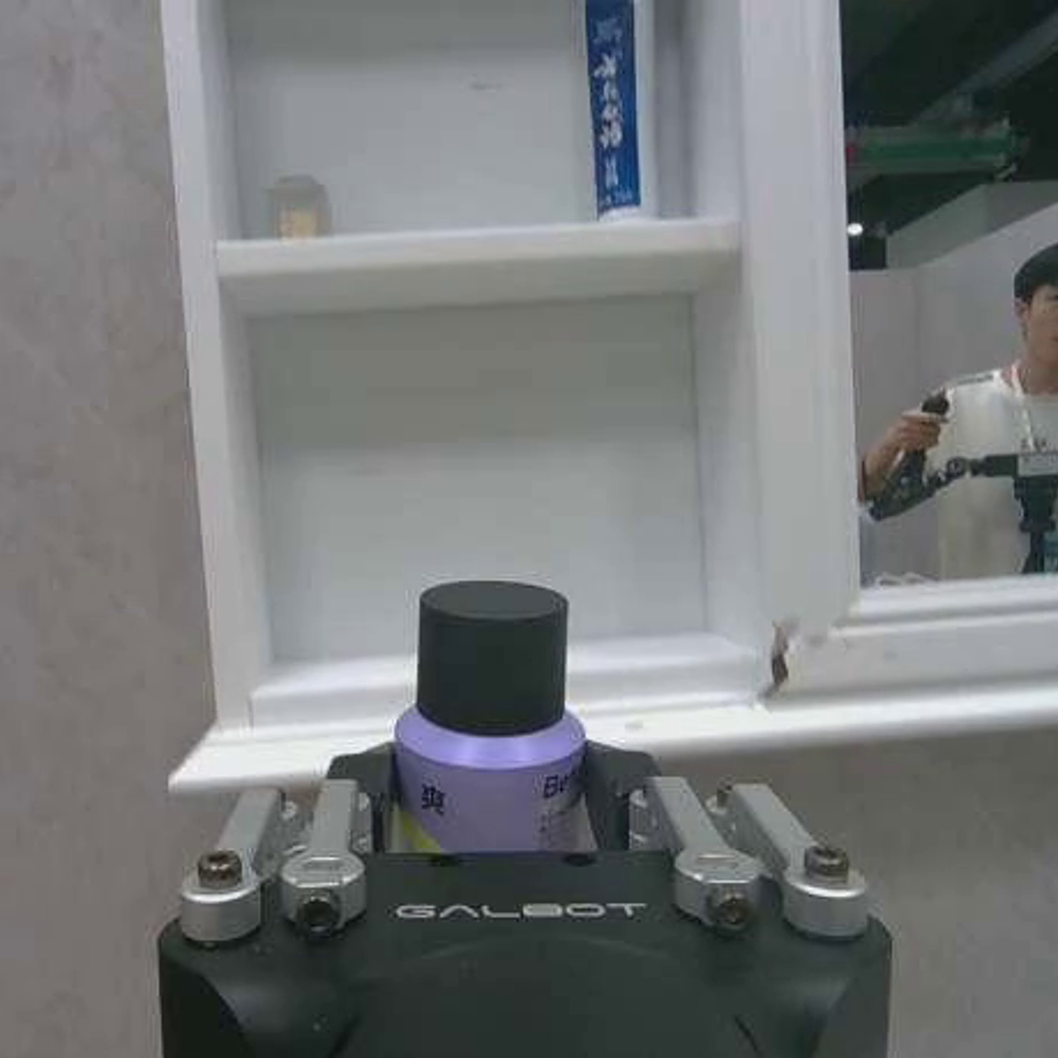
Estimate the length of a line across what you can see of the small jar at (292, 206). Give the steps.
Physical size ≈ 2.9 cm
Opposite edges: (271, 209), (326, 203)
Size in pixels = √((326 − 271)² + (209 − 203)²) = 55 px
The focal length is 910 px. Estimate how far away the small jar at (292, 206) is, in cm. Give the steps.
Distance = focal length × physical size ÷ size in pixels = 910 × 2.9 ÷ 55 = 48.0 cm
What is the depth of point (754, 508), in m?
0.447
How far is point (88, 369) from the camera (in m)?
0.529
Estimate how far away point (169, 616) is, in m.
0.538
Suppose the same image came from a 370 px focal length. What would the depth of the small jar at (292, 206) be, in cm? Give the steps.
Distance = focal length × physical size ÷ size in pixels = 370 × 2.9 ÷ 55 = 19.5 cm
